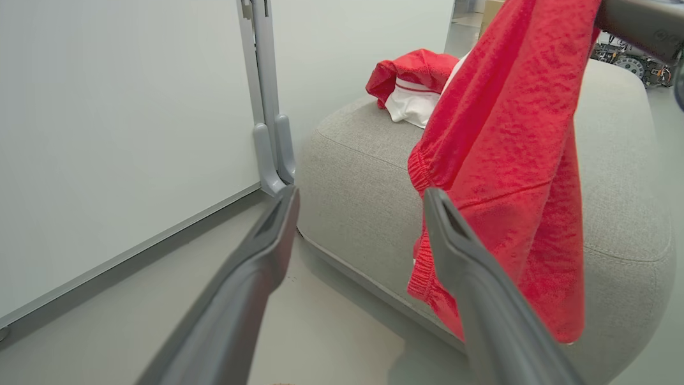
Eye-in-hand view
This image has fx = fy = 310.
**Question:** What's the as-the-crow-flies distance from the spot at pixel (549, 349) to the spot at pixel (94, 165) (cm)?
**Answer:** 67.0

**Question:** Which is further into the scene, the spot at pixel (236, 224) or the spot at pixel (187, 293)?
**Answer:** spot at pixel (236, 224)

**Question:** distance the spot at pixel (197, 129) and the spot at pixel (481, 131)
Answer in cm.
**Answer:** 60.3

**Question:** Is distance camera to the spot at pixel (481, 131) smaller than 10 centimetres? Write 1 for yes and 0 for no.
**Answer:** 0

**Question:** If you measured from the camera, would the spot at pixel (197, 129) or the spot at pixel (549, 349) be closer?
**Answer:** spot at pixel (549, 349)

